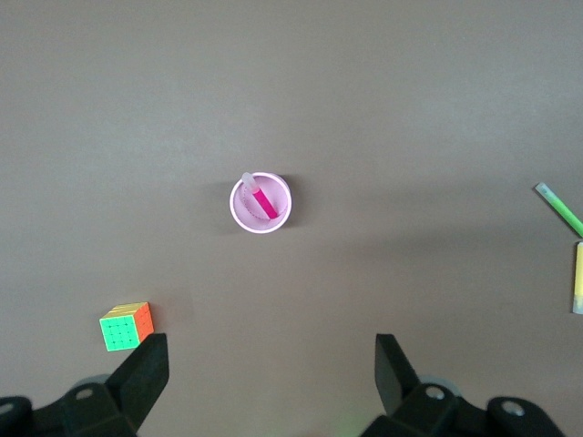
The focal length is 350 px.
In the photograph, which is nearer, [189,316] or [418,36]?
[418,36]

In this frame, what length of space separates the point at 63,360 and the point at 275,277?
0.44 m

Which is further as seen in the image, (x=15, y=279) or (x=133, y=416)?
(x=15, y=279)

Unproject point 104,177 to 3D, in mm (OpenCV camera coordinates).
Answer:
(-330, -79, 610)

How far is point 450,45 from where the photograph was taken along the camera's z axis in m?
0.57

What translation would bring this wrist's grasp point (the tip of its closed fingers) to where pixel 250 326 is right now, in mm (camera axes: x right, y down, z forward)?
(-71, 130, 488)

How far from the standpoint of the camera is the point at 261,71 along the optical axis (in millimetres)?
577

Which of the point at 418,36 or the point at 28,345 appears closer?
the point at 418,36

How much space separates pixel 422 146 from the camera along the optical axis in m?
0.59

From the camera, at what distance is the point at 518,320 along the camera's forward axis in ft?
2.11

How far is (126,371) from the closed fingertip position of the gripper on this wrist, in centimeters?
6.6

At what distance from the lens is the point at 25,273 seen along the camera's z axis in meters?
0.64

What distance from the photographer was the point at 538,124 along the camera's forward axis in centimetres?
58.5

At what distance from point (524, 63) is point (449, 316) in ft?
1.46

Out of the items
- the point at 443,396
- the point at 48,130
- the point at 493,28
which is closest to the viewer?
the point at 443,396

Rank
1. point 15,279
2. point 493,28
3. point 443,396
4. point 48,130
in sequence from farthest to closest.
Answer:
point 15,279, point 48,130, point 493,28, point 443,396

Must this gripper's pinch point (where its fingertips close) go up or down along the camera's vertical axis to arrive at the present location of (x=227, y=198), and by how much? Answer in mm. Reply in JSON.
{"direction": "up", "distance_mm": 105}

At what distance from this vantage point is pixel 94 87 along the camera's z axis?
0.58 m

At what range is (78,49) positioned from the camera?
576 mm

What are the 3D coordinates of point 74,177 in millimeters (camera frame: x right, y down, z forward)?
(-383, -77, 610)

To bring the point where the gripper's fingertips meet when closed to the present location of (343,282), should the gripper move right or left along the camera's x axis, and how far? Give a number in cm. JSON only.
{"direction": "right", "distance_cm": 10.0}

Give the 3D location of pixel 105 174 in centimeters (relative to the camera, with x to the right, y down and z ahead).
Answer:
(-32.8, -8.3, 60.9)

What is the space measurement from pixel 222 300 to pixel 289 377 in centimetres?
19.5

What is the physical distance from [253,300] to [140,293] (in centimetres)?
20.8

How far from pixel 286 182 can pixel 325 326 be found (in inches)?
10.74

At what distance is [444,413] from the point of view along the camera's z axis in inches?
3.75

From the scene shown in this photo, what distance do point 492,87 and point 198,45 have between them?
48.7 centimetres
